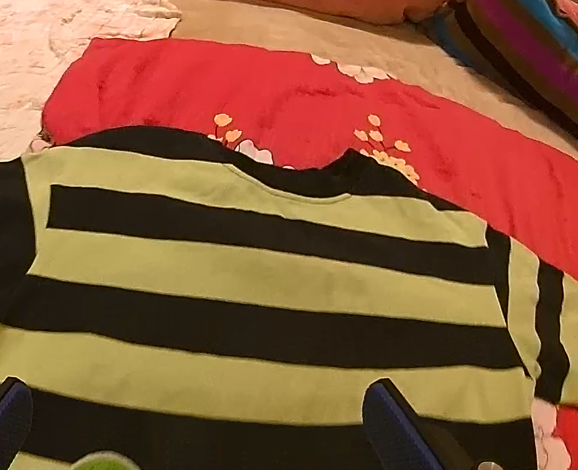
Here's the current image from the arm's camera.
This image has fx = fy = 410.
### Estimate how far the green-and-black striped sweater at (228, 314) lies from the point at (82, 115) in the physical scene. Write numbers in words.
twenty-four centimetres

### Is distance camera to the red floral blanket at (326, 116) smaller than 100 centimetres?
yes

